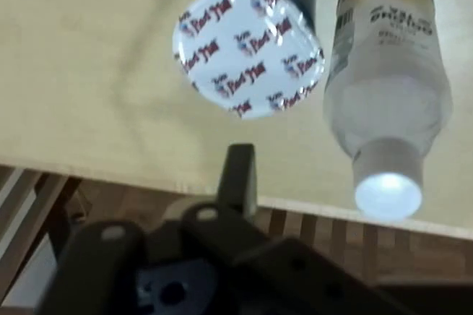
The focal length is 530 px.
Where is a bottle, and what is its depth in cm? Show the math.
Pixel: (387, 87)
Edges: (327, 80), (450, 99)
Size in pixels = sqrt((450 - 327)**2 + (99 - 80)**2) = 124 px
Physical size ~ 6.2 cm
Distance from the camera = focal length * physical size / size in pixels = 530 * 6.2 / 124 = 26.5 cm
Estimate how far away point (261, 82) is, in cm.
35.1
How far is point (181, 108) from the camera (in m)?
0.482
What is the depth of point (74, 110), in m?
0.497
